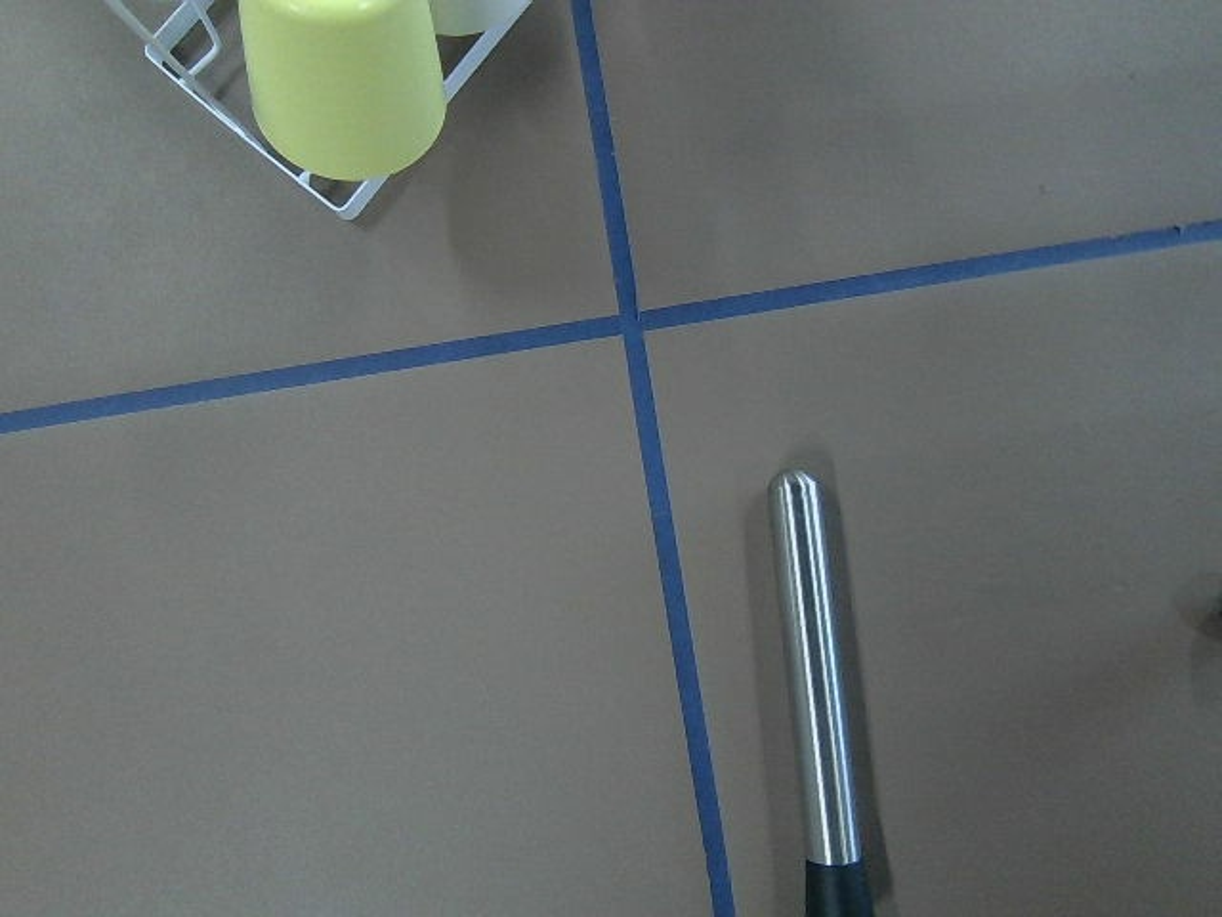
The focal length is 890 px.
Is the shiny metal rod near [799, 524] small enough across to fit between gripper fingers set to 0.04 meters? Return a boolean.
True
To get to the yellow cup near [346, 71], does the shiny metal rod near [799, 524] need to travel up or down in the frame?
Up
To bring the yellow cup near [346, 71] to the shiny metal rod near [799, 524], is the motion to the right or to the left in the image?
Right
